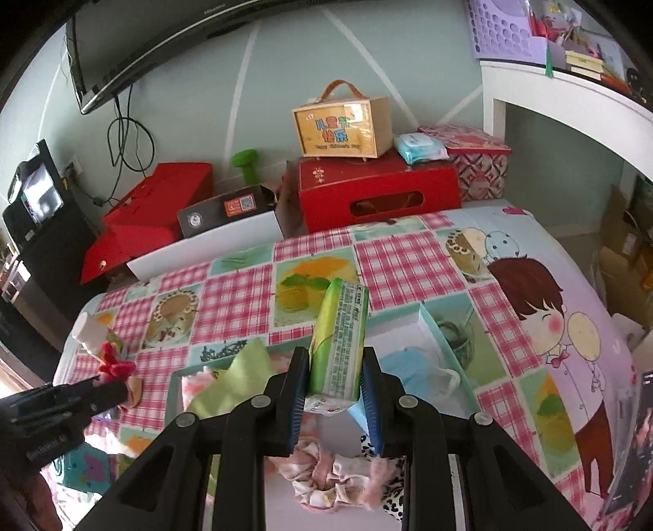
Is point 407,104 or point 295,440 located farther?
point 407,104

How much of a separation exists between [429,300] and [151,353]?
404 mm

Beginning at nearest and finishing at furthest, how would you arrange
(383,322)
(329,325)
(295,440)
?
1. (295,440)
2. (329,325)
3. (383,322)

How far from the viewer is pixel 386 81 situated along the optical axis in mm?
490

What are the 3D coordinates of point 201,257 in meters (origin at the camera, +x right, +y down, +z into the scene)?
(-0.267, -0.063, 0.467)

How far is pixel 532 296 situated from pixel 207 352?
423mm

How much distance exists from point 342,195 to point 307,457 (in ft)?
1.41

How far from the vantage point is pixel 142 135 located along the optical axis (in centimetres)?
49.4

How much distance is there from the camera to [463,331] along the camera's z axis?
9.59 inches

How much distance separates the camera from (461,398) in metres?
0.19

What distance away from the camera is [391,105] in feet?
1.77

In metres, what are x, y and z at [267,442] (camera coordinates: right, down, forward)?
(-0.019, 0.046, 0.063)

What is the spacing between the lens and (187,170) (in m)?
0.55

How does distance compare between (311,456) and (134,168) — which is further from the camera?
(134,168)

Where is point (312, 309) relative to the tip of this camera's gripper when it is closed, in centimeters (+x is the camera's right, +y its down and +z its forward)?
(-2.3, -1.0, 17.6)

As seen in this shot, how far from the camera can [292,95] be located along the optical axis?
0.51 meters

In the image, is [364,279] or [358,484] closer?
[358,484]

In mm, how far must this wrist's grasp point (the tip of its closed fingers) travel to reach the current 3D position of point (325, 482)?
113

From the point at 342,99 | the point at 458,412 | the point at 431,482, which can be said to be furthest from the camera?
the point at 342,99

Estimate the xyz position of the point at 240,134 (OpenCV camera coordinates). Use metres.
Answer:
(-0.253, -0.428, 0.571)

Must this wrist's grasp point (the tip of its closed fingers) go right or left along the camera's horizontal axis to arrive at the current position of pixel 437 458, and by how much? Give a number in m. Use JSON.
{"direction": "right", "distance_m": 0.026}

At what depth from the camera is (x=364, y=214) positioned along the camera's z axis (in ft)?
1.55

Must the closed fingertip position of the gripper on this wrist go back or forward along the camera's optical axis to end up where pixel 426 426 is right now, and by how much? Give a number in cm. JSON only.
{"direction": "back", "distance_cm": 6.6}

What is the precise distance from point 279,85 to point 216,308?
22.75 inches

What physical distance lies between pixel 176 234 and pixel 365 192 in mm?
397

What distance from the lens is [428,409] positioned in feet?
0.23

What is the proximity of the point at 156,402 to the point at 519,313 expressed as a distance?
1.547 feet
